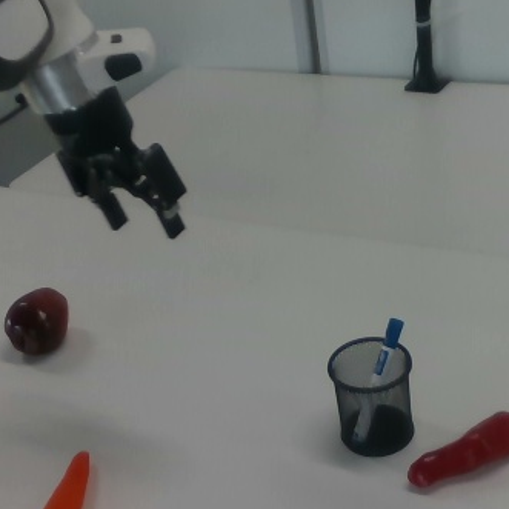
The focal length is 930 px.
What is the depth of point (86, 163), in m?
0.956
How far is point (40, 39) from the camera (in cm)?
78.7
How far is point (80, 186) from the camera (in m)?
0.995
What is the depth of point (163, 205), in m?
0.922
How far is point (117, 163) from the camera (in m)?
0.921
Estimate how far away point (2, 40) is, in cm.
75.4
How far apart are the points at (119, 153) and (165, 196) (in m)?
0.062
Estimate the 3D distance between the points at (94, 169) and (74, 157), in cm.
3.6
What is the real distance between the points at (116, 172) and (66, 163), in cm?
8.3
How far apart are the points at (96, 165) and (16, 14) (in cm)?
20.7
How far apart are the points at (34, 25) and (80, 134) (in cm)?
13.0
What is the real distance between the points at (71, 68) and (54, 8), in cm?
5.4
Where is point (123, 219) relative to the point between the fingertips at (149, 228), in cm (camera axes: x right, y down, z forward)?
-3.3, -1.2, 2.8
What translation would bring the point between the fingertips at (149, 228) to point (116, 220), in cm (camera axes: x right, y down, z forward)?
-4.0, -0.9, 2.0
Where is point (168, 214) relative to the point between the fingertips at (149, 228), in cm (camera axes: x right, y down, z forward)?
2.7, -1.1, -5.6
